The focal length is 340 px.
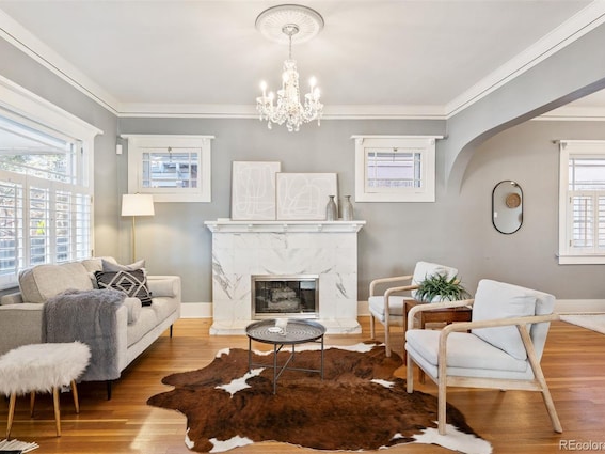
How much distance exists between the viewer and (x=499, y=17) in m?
2.72

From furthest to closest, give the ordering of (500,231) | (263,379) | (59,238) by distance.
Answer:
(500,231)
(59,238)
(263,379)

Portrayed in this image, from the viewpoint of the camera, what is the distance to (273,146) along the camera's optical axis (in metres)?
4.71

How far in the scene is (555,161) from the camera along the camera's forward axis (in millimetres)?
5030

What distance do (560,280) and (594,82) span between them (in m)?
3.35

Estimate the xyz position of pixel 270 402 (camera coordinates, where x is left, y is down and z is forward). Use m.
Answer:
(0.23, 1.25, 2.43)

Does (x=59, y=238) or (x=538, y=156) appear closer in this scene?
(x=59, y=238)

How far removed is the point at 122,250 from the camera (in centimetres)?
455

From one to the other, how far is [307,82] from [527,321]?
306cm

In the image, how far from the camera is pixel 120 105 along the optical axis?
4452 millimetres

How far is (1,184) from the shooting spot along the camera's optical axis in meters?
2.56

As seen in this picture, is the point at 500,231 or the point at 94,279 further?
the point at 500,231

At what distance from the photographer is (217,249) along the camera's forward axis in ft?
14.2

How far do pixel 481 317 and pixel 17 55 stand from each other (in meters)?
4.21

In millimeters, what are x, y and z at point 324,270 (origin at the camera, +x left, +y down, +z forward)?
(-281, 566, 4436)

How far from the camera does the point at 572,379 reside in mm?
2922

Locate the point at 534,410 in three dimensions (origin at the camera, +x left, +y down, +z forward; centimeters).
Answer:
(-158, 126, 242)

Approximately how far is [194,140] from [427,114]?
3228 millimetres

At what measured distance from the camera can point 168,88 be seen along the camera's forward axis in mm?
3964

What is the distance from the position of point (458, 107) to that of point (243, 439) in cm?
442

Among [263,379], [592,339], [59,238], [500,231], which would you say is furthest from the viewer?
[500,231]

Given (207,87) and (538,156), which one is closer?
(207,87)

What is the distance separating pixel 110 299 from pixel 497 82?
4.22 metres
